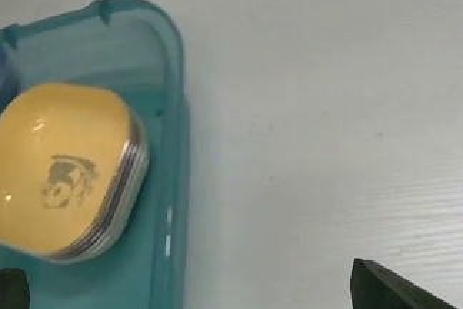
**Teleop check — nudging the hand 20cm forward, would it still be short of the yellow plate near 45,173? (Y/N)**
Y.

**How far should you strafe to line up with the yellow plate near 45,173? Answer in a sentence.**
For the fingers to line up with the yellow plate near 45,173, the hand should shift 13.3cm to the left.

